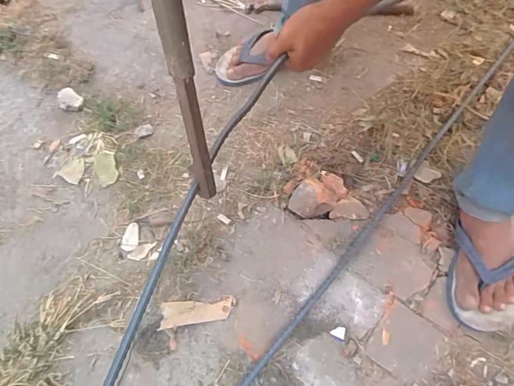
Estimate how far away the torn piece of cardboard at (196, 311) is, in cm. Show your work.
Edges: (162, 316), (235, 304)
Physical size: about 11.4 cm
Size in pixels = sqrt((235 - 162)^2 + (316 - 304)^2) = 74 px
Focal length: about 380 px
Depth = focal length * physical size / size in pixels = 380 * 11.4 / 74 = 58.5 cm
